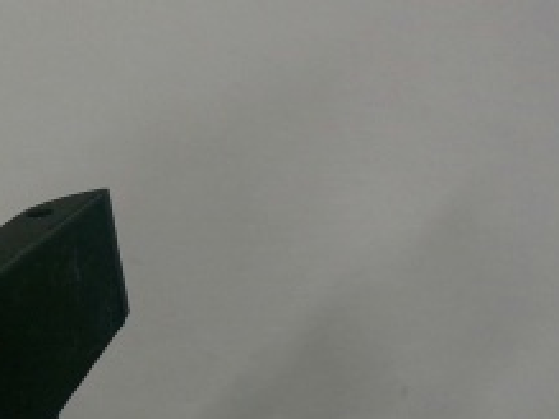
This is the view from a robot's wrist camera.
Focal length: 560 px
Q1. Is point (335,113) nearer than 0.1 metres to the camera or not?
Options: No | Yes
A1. No

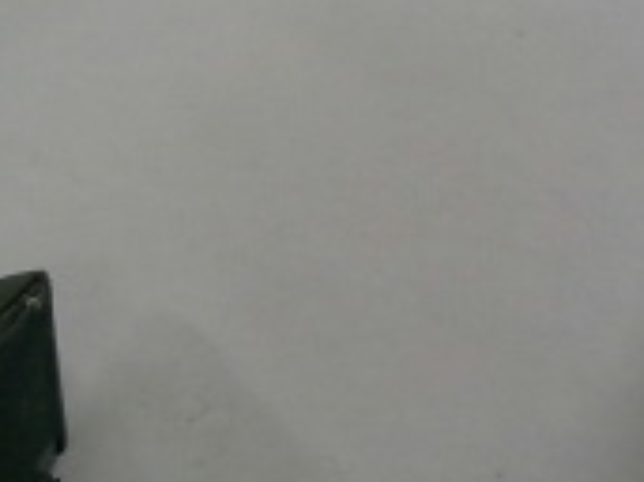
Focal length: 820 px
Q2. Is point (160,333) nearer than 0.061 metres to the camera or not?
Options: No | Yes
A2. No

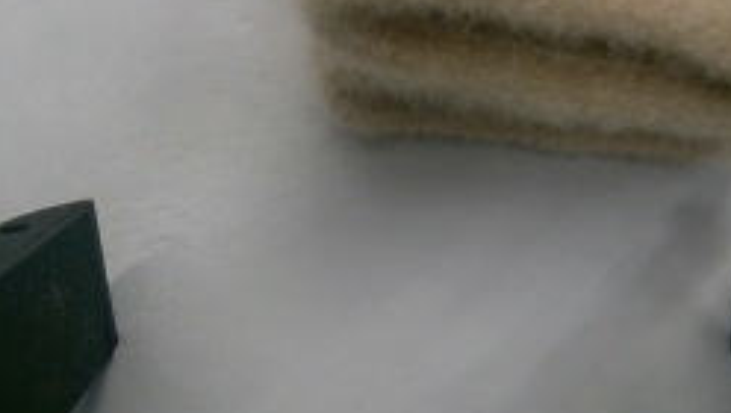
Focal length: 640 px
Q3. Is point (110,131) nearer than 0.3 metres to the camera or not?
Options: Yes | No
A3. Yes

